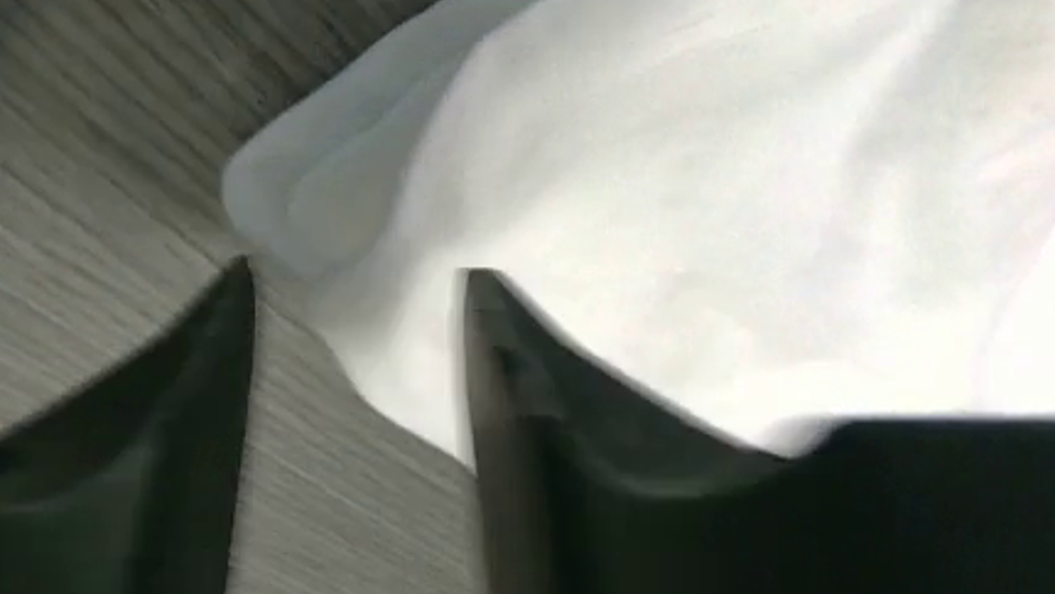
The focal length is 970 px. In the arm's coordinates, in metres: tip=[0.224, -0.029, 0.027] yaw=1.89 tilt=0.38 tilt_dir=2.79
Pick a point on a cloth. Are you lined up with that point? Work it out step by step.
Cloth: pixel (803, 121)
Going straight down, the gripper lands at: (355, 256)
Gap right in the image ≈ 0.076 m
Gap up in the image ≈ 0.017 m
Image right, in the arm's axes = (cos(yaw), sin(yaw)) = (cos(1.89), sin(1.89)) = (-0.314, 0.949)
Image up, in the arm's axes = (-sin(yaw), cos(yaw)) = (-0.949, -0.314)
Move = gap right · image right + gap up · image up = 0.076 · (-0.314, 0.949) + 0.017 · (-0.949, -0.314) = (-0.040, 0.067) m
New position = tip + move = (0.224, -0.029) + (-0.040, 0.067) = (0.184, 0.038) m
Length of the move = √((-0.040)² + 0.067²) = 0.078 m
Lined up (within 0.02 m)? 0.078 ≥ 0.02, so no
